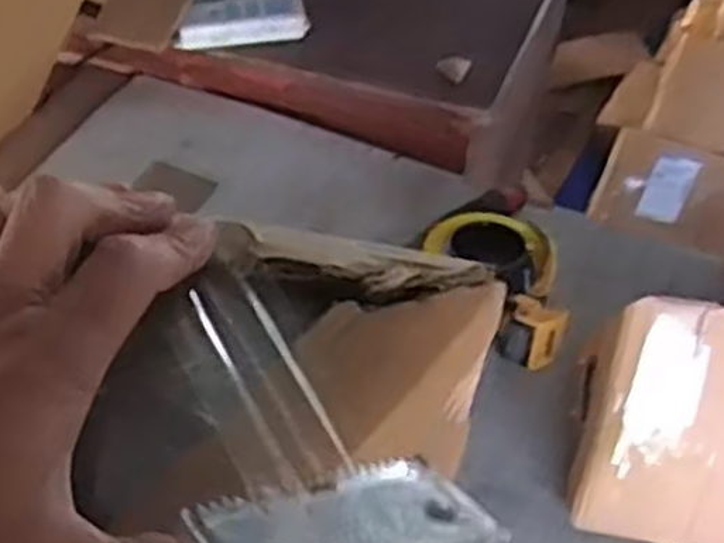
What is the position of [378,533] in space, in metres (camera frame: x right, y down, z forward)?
(0.003, 0.055, 0.213)

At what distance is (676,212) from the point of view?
223.4 cm

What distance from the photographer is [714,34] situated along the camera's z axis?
221.7 centimetres

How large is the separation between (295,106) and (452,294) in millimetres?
1009

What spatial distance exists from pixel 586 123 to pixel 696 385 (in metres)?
1.653

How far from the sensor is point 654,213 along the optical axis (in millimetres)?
2244

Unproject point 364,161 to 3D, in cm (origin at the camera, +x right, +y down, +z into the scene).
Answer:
(-0.2, -12.4, 125.4)

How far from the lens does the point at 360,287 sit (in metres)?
0.326

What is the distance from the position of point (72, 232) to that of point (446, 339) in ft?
0.389

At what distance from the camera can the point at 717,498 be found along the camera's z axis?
2.936 ft

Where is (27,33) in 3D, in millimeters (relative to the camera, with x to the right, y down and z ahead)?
(-359, -253, 1104)

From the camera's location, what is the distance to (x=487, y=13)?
4.524 feet

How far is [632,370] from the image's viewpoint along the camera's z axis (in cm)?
87.1

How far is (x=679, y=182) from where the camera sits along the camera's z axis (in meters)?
2.230

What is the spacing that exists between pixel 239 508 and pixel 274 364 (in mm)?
88

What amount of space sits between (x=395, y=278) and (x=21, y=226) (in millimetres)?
115

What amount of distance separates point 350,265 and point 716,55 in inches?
80.23

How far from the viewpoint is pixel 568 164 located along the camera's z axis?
7.851 ft
